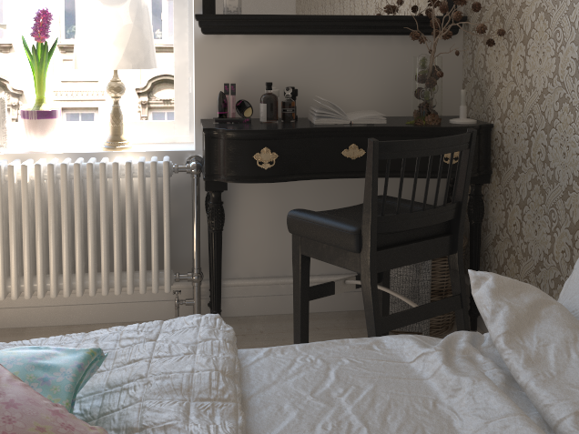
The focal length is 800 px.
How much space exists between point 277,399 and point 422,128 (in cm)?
163

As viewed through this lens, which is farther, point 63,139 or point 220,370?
point 63,139

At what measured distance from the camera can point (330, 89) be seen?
328 cm

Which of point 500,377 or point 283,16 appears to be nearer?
point 500,377

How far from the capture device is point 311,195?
3.36 m

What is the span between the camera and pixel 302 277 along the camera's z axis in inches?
105

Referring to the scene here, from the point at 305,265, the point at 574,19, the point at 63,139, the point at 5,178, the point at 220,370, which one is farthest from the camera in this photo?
the point at 63,139

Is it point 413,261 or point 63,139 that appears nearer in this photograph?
point 413,261

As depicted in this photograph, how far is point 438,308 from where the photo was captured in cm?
257

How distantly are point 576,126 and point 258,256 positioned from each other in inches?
57.9

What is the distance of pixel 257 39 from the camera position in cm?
319

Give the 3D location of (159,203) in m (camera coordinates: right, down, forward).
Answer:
(-0.52, -0.06, 3.28)

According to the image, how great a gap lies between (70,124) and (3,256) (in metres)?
0.64

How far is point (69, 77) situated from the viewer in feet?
11.1

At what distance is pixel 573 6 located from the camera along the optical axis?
2.36 metres

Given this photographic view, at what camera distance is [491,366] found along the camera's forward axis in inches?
64.2

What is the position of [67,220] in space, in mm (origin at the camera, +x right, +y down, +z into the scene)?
(-839, 10, 3089)

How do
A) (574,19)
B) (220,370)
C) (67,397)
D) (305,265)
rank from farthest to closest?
(305,265) > (574,19) > (220,370) > (67,397)

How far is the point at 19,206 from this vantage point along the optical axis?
3.13 m

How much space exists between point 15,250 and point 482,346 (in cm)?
197

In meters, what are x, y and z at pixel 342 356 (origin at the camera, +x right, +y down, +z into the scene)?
(0.11, 0.29, 1.73)

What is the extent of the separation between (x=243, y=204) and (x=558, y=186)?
1308 millimetres

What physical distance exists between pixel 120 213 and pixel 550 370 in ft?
6.77
